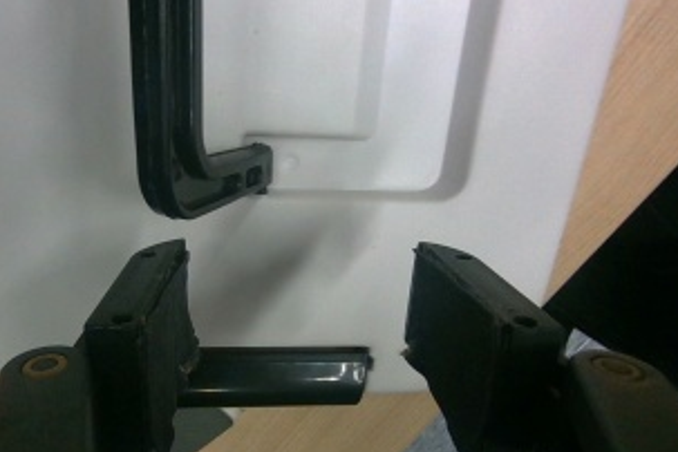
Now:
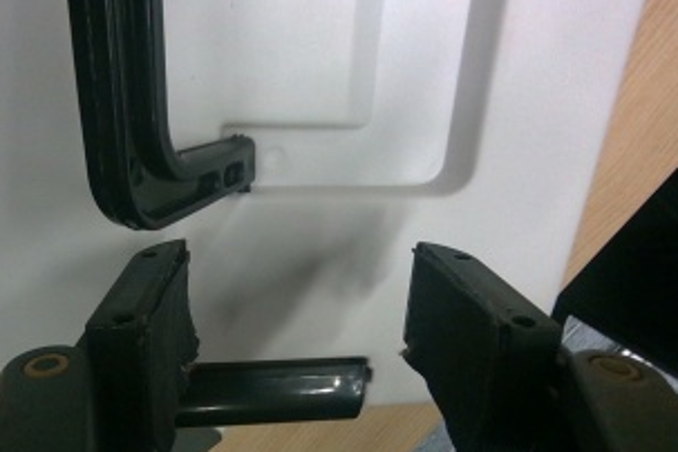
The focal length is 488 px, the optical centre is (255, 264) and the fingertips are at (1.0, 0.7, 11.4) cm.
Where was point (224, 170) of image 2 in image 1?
[246, 173]
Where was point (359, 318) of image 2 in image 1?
[361, 310]
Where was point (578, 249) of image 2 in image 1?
[568, 254]
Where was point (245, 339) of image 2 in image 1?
[253, 325]
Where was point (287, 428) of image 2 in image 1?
[296, 414]
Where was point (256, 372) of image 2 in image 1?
[262, 357]
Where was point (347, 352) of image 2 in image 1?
[350, 341]
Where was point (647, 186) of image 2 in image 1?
[633, 199]
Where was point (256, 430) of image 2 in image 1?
[266, 415]
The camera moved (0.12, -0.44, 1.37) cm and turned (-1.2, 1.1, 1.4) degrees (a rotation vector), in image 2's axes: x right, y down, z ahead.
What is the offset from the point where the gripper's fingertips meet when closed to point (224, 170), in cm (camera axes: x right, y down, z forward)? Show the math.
In image 1: (246, 173)
Lens distortion: small
Corrected for the turn = (246, 173) rotated by (1.2, -1.1, -1.4) degrees = (234, 163)
Disparity in x = 234 - 224 = 10 px
Pixels from centre = 234 - 255 = -21 px
Depth = (focal length × move right - pixels from centre × move ahead) / disparity = (488 × 0.12 - (-21) × 1.37) / 10 = (58.56 - (-28.77)) / 10 = 87.33 / 10 = 8.7 cm
Right of the camera = (x - centre x) × depth / focal length = (224 - 255) × 8.7 / 488 = -0.6 cm
Down from the camera = (y - centre y) × depth / focal length = (170 - 264) × 8.7 / 488 = -1.7 cm
From the fingertips = (right, down, depth) - fingertips = (-0.6, -1.7, 8.7) - (1.0, 0.7, 11.4) = (-1.6, -2.4, -2.7) cm
Between the fingers? no
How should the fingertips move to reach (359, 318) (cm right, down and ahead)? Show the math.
In image 1: (361, 310)
Lens distortion: small
Corrected for the turn = (361, 310) rotated by (1.2, -1.1, -1.4) degrees = (352, 297)
Disparity in y = 297 - 318 = -21 px
Pixels from centre = 297 - 264 = 33 px
Depth = (focal length × move down - pixels from centre × move ahead) / disparity = (488 × (-0.44) - 33 × 1.37) / (-21) = (-214.72 - 45.21) / (-21) = -259.93 / (-21) = 12.4 cm
Right of the camera = (x - centre x) × depth / focal length = (359 - 255) × 12.4 / 488 = 2.6 cm
Down from the camera = (y - centre y) × depth / focal length = (318 - 264) × 12.4 / 488 = 1.4 cm
From the fingertips = (right, down, depth) - fingertips = (2.6, 1.4, 12.4) - (1.0, 0.7, 11.4) = (1.6, 0.7, 1.0) cm
Between the fingers? maybe
